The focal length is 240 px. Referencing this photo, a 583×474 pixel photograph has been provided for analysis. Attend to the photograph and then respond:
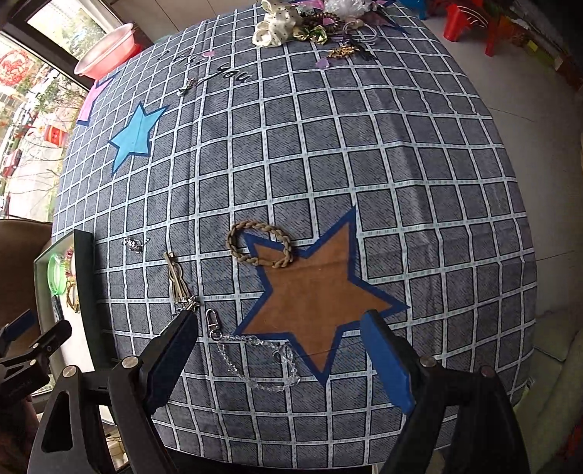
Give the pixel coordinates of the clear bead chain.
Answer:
(261,366)

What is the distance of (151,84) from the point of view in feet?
0.969

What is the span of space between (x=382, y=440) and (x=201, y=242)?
0.286 meters

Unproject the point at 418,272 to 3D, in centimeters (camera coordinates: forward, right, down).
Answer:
(19.2, 11.6, 3.1)

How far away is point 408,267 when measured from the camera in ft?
0.638

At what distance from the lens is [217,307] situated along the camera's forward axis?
0.710ft

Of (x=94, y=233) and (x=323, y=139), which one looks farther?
(x=94, y=233)

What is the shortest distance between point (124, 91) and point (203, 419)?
55.6 centimetres

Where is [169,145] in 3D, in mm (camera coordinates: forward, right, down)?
(260, -154, -120)

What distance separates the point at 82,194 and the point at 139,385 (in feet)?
1.325

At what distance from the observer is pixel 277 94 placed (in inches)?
9.59

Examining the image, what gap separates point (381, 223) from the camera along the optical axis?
0.205 m

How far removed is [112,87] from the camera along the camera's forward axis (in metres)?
0.332

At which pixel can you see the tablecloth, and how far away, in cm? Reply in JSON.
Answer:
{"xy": [400, 179], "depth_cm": 20.7}

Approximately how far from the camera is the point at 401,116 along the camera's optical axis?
0.712 ft

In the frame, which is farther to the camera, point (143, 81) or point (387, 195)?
point (143, 81)

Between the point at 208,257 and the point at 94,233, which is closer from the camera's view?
the point at 208,257

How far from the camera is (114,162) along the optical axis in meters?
0.275

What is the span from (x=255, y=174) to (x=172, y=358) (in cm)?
19.2
